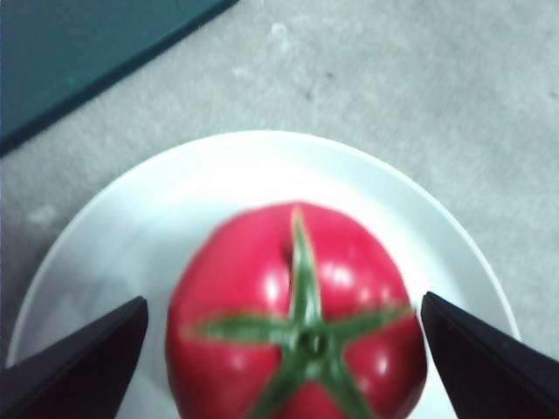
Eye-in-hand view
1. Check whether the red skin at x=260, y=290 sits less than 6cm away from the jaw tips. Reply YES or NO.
YES.
